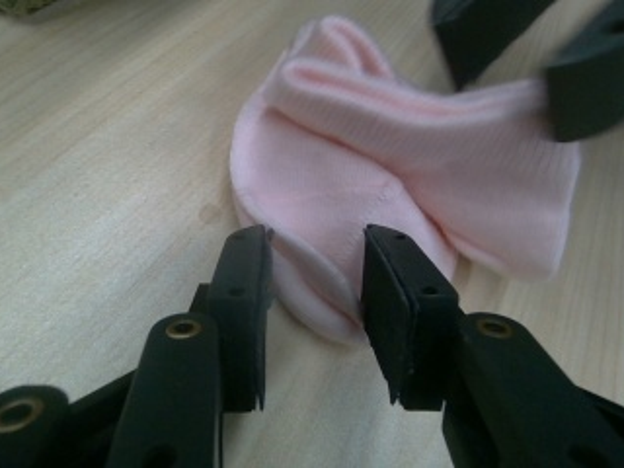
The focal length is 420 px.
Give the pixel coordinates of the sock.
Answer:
(406,166)

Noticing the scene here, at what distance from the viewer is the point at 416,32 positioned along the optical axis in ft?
0.636

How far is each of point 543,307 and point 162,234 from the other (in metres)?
0.131

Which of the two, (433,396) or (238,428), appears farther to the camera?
(238,428)

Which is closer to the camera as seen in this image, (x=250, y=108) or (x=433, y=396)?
(x=433, y=396)

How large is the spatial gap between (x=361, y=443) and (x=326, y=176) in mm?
68

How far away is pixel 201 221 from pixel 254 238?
30 mm

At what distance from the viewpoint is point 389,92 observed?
10.1cm

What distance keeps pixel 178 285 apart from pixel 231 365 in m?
0.041

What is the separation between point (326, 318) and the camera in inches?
3.95

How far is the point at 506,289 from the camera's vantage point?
151 mm

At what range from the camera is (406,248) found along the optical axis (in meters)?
0.087

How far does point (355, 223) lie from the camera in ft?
0.349

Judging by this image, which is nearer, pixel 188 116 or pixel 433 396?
pixel 433 396

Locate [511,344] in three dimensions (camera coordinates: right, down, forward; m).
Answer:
(0.029, 0.016, 0.064)

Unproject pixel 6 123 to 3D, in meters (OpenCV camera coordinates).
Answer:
(-0.077, -0.028, 0.100)

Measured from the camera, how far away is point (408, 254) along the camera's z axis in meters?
0.085

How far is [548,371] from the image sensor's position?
5.9cm
